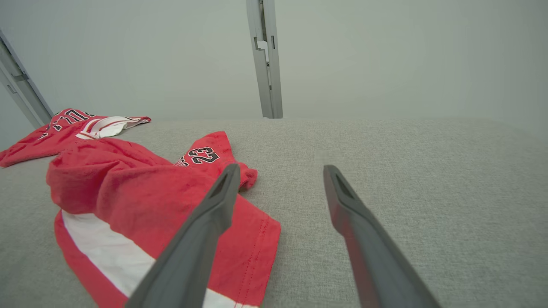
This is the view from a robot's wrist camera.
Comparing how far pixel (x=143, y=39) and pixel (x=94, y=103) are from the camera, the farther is pixel (x=94, y=103).
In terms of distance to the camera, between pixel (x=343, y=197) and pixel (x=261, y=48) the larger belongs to pixel (x=261, y=48).
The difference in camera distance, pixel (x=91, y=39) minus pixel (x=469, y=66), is thirteen centimetres.
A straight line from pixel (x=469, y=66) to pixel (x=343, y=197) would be seventy-seven centimetres long.
